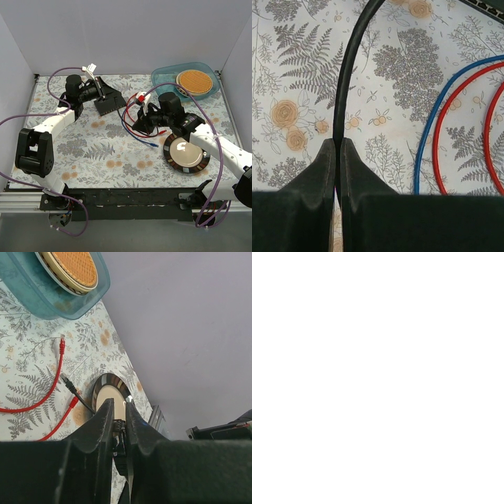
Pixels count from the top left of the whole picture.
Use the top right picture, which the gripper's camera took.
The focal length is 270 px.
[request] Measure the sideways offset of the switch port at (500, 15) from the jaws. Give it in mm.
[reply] That's 203 millimetres right.
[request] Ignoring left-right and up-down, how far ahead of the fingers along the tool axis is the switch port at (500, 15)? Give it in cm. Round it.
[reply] Something like 23 centimetres.
